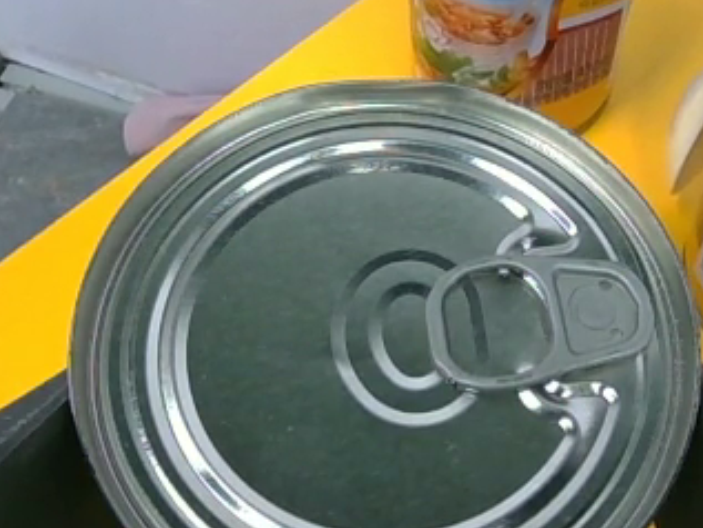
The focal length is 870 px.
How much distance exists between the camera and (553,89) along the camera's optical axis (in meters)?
0.244

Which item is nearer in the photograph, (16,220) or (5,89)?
(16,220)

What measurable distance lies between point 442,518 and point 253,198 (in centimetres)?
4.6

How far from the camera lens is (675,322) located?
10.2 centimetres

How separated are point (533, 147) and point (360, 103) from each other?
0.024 m

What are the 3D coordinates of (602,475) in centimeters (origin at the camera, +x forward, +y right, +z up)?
(9.4, 2.8, -2.3)

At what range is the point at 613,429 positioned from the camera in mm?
96

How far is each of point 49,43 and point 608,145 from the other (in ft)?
2.061

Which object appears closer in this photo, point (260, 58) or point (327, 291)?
point (327, 291)

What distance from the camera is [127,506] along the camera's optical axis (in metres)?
0.096

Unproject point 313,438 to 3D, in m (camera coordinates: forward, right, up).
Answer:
(0.097, -0.004, -0.019)

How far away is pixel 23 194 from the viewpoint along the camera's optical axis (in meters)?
0.726

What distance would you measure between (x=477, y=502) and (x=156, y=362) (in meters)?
0.040

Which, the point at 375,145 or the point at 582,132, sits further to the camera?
the point at 582,132

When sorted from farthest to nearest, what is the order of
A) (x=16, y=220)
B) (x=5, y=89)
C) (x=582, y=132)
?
(x=5, y=89)
(x=16, y=220)
(x=582, y=132)

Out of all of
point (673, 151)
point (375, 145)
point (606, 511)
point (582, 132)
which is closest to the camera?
point (606, 511)

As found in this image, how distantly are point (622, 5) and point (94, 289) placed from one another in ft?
0.575

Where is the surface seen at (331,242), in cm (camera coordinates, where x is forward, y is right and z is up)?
(10.8, -0.2, 0.3)

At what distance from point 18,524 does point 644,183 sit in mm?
210

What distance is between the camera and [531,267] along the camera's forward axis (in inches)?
4.05

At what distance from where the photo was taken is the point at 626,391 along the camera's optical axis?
0.098 metres

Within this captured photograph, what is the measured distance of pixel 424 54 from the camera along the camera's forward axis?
0.252m

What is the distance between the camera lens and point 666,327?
102mm
